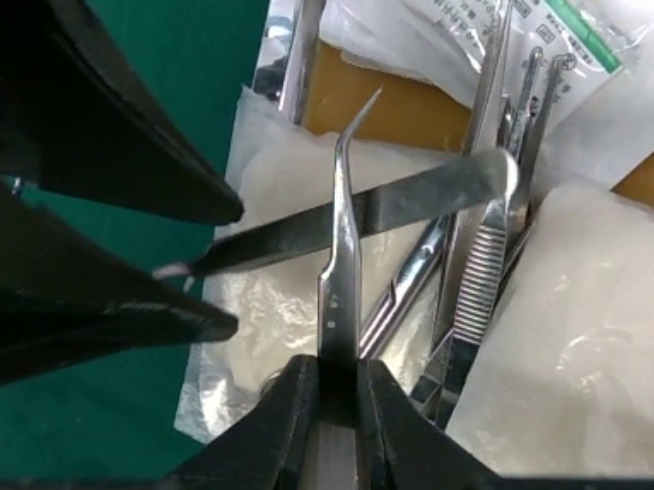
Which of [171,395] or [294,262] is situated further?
[171,395]

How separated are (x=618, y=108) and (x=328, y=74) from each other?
0.337 feet

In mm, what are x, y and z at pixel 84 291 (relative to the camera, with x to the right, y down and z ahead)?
(-50, 10, 138)

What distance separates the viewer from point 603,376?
0.163 metres

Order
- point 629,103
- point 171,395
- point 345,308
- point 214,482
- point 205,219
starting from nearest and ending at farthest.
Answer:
point 214,482 < point 345,308 < point 629,103 < point 205,219 < point 171,395

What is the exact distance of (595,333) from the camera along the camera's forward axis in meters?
0.166

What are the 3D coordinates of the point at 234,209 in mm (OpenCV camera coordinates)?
(-28, -11, 209)

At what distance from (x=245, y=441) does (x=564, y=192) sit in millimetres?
130

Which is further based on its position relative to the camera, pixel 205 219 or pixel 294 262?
pixel 294 262

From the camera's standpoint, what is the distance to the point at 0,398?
1.123 feet

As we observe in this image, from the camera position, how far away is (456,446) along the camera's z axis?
90 mm

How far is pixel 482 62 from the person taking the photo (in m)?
0.197

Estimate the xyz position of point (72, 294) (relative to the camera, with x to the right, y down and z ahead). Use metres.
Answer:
(-0.051, 0.010, 0.135)

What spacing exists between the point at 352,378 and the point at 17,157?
0.360 ft

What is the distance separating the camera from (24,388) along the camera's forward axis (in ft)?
1.088

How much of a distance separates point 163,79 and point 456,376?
180 millimetres

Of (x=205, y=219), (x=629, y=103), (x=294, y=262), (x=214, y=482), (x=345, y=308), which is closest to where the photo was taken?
(x=214, y=482)

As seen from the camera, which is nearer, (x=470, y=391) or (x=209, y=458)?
(x=209, y=458)

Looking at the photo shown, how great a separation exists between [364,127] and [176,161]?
0.250 ft

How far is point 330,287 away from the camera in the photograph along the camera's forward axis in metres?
0.140

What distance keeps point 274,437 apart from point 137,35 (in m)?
0.250

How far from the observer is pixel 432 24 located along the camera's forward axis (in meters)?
0.207

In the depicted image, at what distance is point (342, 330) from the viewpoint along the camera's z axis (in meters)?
0.141
